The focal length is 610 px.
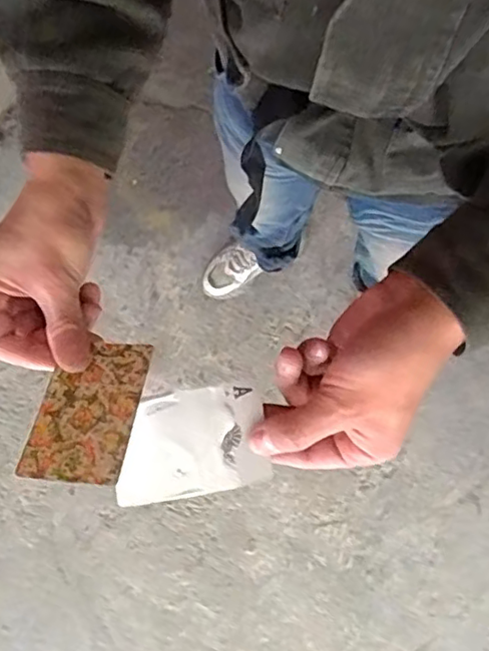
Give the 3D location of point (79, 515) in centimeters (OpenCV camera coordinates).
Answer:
(-37.1, 42.7, 138.0)

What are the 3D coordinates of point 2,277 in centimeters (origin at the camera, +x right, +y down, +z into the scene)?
(-14.1, -2.8, 35.6)

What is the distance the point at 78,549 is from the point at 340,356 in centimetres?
121.6

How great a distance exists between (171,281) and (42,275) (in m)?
1.100

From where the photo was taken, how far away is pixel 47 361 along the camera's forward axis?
364 millimetres

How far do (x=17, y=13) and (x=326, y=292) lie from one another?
1.116 m

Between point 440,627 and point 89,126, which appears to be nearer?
point 89,126

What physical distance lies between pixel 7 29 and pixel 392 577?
4.204 feet

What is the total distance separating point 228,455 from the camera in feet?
1.083

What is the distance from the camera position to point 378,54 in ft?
0.917

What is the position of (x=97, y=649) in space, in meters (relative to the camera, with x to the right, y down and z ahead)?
(-0.309, 0.682, 1.294)

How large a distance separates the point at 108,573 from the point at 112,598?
0.051m

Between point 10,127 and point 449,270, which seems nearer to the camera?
point 449,270

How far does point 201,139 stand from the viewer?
145.6 cm

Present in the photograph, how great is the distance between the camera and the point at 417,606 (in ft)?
4.289

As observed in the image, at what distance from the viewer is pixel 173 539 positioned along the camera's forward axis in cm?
137.3

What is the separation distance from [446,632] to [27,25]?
1.381m

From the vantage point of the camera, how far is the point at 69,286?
0.356 m

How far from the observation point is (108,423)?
0.332 meters

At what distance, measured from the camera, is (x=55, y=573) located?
1.328m

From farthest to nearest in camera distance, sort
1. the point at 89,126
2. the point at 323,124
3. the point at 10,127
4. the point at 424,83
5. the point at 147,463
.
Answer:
the point at 10,127
the point at 323,124
the point at 89,126
the point at 147,463
the point at 424,83

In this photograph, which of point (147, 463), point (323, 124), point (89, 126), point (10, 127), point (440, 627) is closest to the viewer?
point (147, 463)
